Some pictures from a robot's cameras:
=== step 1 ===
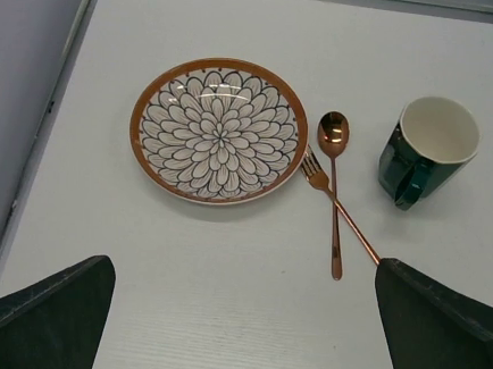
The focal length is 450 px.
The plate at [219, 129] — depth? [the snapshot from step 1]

21.5 inches or so.

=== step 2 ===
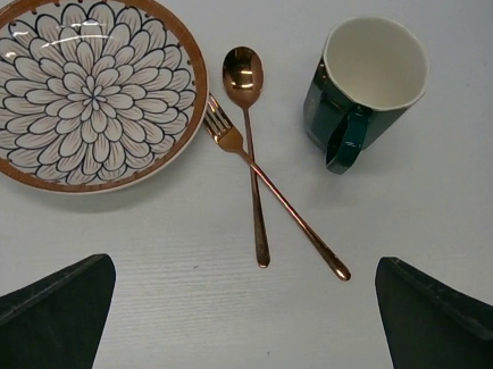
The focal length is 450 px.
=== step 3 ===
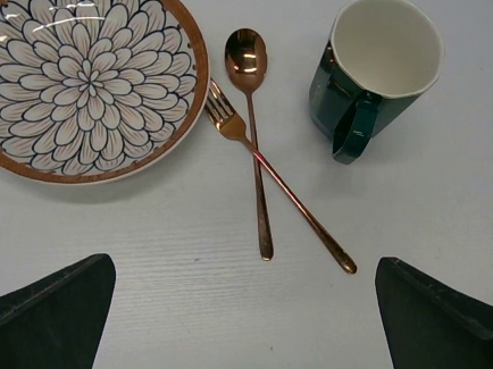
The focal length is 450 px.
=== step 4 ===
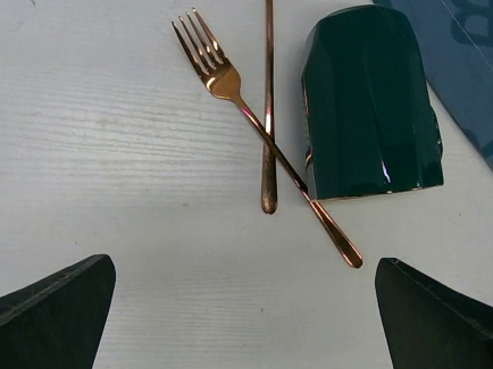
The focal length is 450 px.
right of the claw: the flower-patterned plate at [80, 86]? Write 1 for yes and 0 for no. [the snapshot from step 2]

0

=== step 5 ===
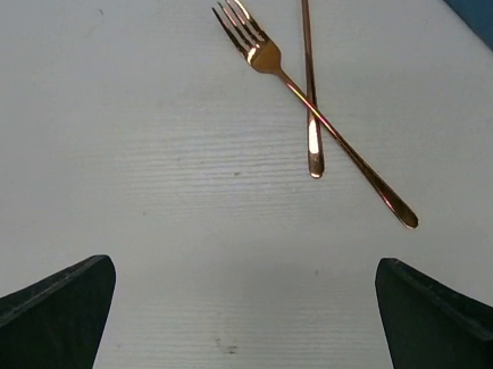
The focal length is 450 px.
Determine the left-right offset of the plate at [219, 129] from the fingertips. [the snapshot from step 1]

Estimate: 1.9 inches left.

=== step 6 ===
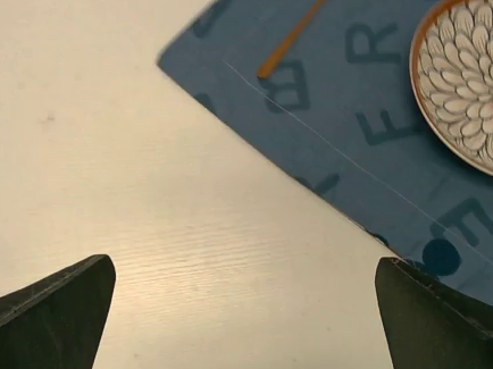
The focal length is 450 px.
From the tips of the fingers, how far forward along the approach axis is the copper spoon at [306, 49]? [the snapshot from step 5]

Approx. 8.5 inches.

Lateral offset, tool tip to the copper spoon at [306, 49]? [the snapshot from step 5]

Should be 1.5 inches right.

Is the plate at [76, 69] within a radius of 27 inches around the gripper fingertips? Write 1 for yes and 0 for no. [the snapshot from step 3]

1

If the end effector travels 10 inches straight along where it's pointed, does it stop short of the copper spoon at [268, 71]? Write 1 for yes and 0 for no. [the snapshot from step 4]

0

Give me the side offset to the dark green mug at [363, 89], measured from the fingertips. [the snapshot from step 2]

For the dark green mug at [363, 89]: 3.3 inches right.

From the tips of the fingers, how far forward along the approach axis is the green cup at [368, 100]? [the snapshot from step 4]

5.0 inches forward.

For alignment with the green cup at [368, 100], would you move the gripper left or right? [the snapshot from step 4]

Pretty sure it's right.

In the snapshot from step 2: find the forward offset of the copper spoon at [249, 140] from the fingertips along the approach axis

Roughly 9.2 inches ahead of the tips.

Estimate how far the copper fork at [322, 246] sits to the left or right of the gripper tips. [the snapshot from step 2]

My estimate is 2.3 inches right.

